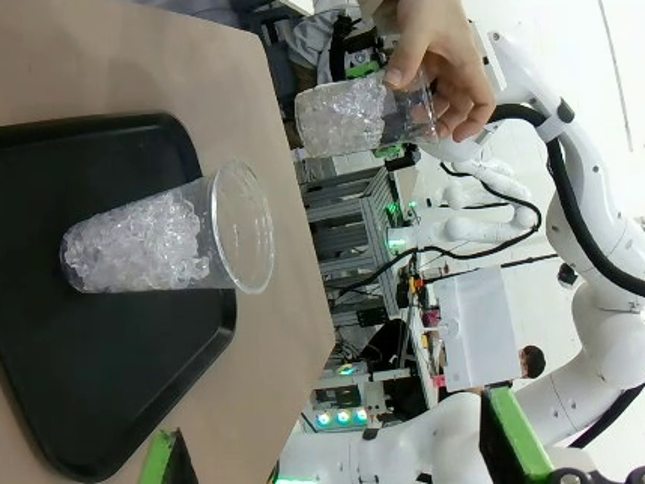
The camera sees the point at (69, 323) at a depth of 15.2 in.
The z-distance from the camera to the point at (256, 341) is 27.8 in.
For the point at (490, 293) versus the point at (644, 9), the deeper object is the point at (644, 9).
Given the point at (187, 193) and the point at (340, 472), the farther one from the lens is the point at (340, 472).
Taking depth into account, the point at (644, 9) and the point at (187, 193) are 165.2 in apart.
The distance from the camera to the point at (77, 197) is 16.4 in.
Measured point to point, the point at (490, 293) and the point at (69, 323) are 97.5 in apart.
